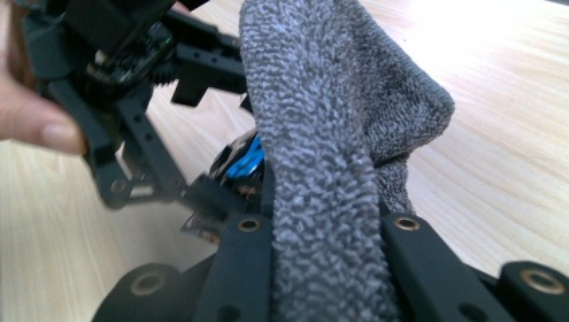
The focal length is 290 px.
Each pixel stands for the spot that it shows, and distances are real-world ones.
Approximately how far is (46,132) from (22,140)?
0.015 m

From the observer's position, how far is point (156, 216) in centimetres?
26.8

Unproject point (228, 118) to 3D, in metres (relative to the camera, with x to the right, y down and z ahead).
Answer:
(-0.060, -0.046, 0.318)

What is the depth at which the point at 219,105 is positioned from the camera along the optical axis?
0.335 metres

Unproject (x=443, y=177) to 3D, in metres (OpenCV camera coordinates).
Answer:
(0.125, 0.013, 0.227)

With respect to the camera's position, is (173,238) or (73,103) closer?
(73,103)

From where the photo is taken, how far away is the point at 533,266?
6.1 cm

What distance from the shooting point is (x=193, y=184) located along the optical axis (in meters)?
0.135

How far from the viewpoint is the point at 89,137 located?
0.117 m

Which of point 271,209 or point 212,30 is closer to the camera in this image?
point 271,209

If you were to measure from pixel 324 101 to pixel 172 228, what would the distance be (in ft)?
0.725

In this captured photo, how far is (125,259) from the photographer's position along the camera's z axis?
25.1 centimetres

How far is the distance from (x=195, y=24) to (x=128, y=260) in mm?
203

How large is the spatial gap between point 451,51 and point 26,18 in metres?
0.337

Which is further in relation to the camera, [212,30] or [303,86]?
[212,30]

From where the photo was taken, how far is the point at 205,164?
0.952ft

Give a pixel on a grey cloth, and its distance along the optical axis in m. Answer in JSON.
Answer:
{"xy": [322, 134], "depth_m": 0.078}

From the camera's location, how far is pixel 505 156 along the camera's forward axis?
0.225 metres
